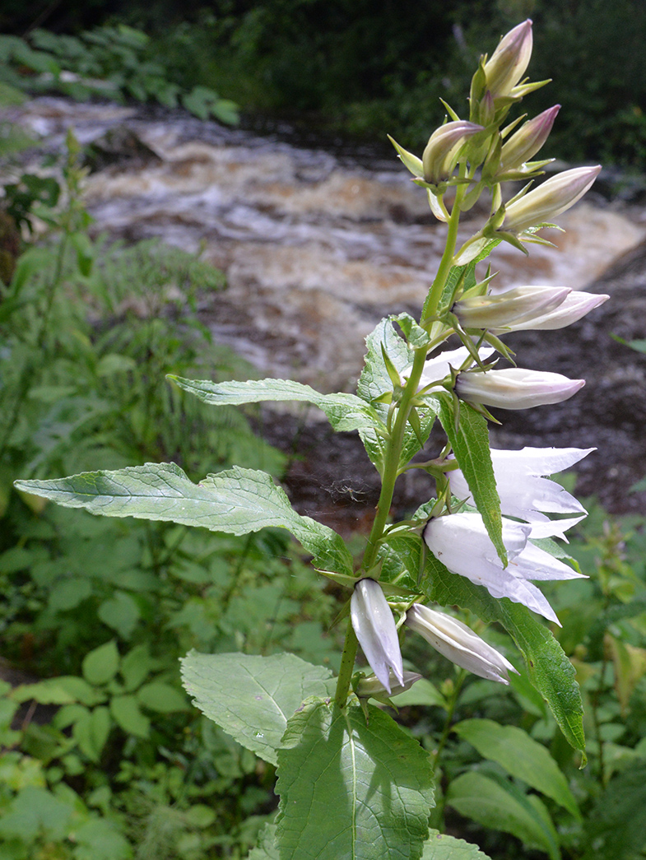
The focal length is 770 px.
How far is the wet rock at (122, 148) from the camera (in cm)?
279.9
